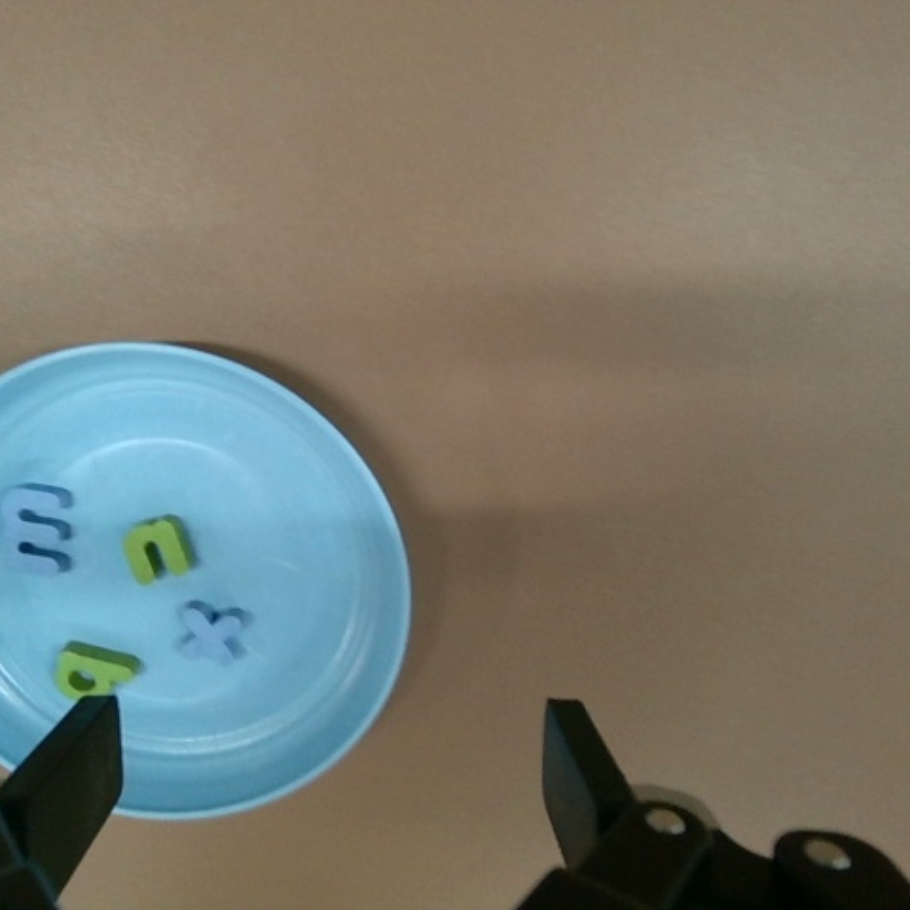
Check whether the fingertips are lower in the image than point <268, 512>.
Yes.
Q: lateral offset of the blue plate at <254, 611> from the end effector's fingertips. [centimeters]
It comes to 4 centimeters left.
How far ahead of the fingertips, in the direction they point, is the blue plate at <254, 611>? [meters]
0.14 meters forward.
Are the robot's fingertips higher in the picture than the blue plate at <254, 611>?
No.
